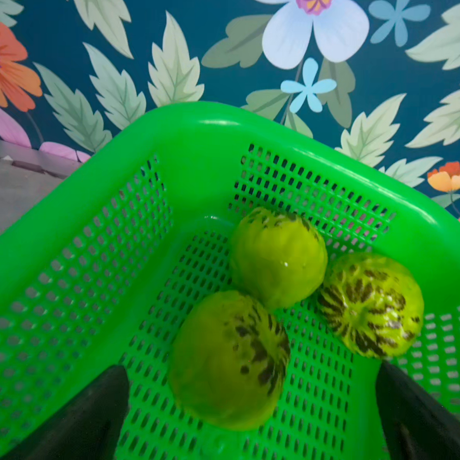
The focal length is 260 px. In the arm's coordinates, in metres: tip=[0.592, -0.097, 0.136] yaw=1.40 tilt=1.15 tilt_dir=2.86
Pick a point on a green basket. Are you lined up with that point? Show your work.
Green basket: pixel (203, 129)
Where the gripper would land if it went straight down: (237, 395)
Offset right in the image ≈ -0.039 m
Offset up in the image ≈ 0.157 m
Image right, in the arm's axes = (cos(yaw), sin(yaw)) = (cos(1.40), sin(1.40)) = (0.170, 0.985)
Image up, in the arm's axes = (-sin(yaw), cos(yaw)) = (-0.985, 0.170)
Move = offset right × image right + offset up × image up = -0.039 × (0.170, 0.985) + 0.157 × (-0.985, 0.170) = (-0.161, -0.012) m
Target = tip + move = (0.592, -0.097) + (-0.161, -0.012) = (0.431, -0.109) m
Distance to move = √((-0.161)² + (-0.012)²) = 0.161 m
Lined up (within 0.02 m)? 0.161 ≥ 0.02, so no
